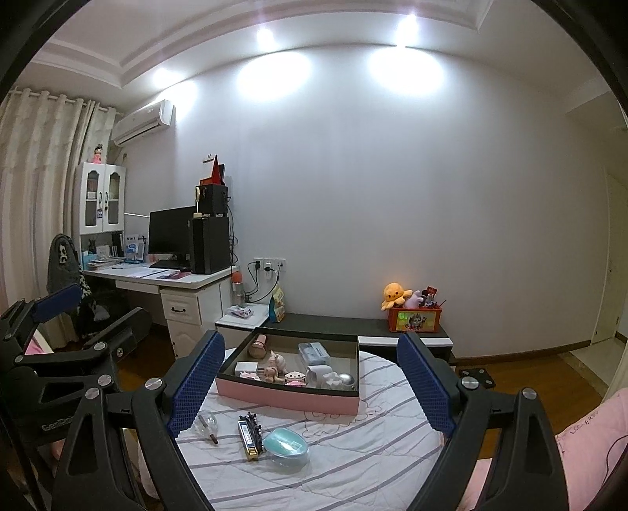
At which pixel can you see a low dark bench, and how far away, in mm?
(353, 322), 1548 mm

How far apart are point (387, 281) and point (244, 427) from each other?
4.568 feet

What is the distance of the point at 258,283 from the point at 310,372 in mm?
1308

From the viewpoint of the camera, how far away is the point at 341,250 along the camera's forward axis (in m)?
1.580

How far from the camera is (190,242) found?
1407 millimetres

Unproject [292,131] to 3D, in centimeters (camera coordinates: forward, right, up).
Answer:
(150.8, -11.8, 96.4)

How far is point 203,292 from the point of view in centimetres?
130.6

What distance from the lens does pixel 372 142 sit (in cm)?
142.2

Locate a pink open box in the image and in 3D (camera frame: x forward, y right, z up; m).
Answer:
(291,397), at (0.392, -0.032, -0.230)

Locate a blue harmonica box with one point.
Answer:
(248, 434)

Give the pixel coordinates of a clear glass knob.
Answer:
[206,425]

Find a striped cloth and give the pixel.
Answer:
[353,460]

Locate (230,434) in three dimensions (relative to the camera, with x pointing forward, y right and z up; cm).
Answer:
(31.9, -13.1, -27.3)

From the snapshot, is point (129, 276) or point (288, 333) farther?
point (129, 276)

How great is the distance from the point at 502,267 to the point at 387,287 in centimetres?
94.5

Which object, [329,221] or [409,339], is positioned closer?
[409,339]

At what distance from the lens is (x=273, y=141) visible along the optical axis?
5.069 feet

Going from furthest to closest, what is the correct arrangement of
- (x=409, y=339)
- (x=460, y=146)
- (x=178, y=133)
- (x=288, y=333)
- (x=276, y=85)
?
(x=178, y=133) → (x=276, y=85) → (x=460, y=146) → (x=288, y=333) → (x=409, y=339)

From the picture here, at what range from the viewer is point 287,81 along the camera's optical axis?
4.736 feet

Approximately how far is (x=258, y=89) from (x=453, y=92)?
1.518m

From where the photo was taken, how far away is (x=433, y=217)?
4.674ft

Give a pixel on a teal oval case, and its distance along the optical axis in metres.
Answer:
(285, 446), 0.277 metres

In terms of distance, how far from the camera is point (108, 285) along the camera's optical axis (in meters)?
1.419
